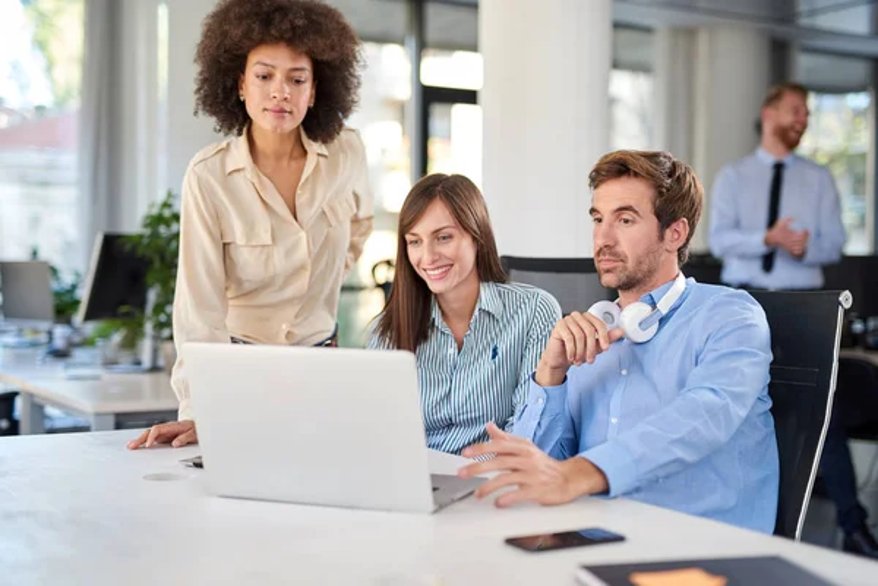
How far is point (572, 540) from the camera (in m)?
1.374
